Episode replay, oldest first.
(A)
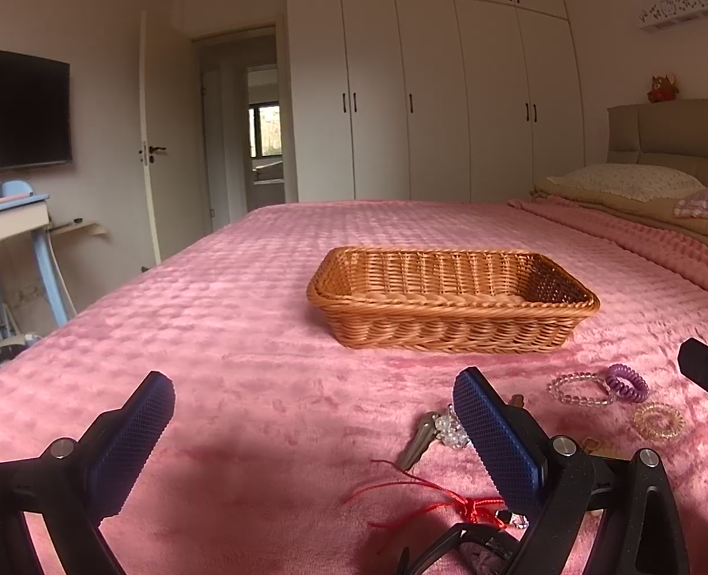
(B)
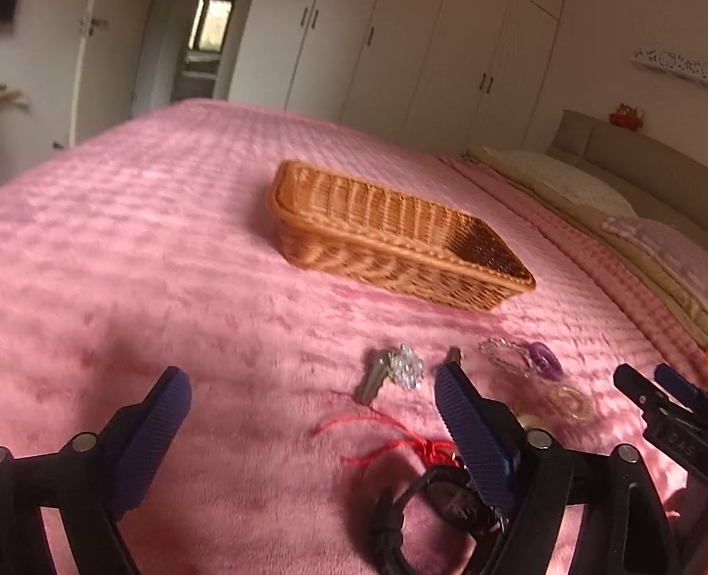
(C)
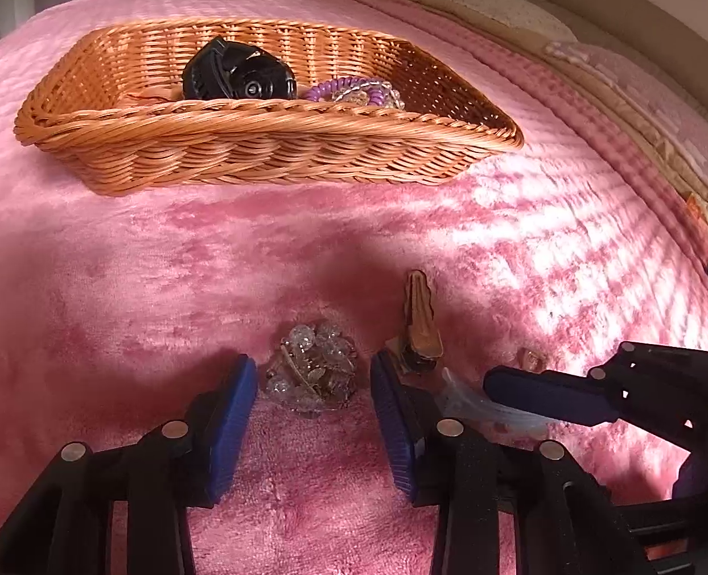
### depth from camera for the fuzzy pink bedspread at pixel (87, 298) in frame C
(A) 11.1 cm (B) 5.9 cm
A

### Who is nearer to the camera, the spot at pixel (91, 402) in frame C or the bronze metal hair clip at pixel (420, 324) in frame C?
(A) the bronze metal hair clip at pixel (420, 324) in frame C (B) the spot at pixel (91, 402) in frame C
B

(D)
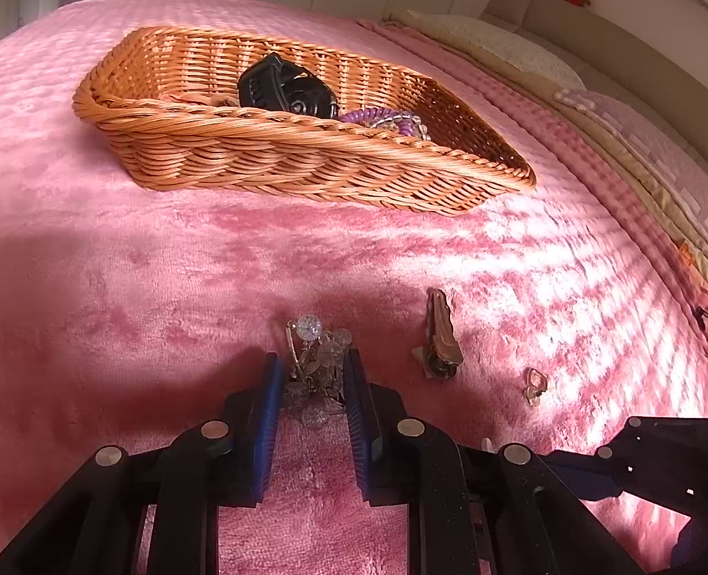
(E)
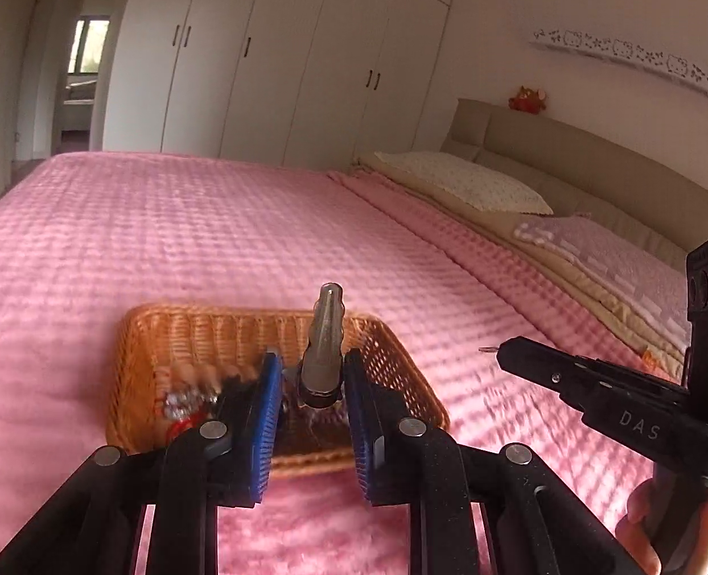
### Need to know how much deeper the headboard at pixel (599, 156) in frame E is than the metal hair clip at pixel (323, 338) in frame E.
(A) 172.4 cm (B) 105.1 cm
B

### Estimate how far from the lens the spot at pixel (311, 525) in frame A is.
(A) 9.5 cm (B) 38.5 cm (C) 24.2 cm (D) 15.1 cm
D

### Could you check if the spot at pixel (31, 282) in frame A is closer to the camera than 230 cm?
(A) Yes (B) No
A

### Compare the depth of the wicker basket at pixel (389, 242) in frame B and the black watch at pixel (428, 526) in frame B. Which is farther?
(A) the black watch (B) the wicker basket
B

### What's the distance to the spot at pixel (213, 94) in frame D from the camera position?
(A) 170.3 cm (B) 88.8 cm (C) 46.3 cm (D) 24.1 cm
D

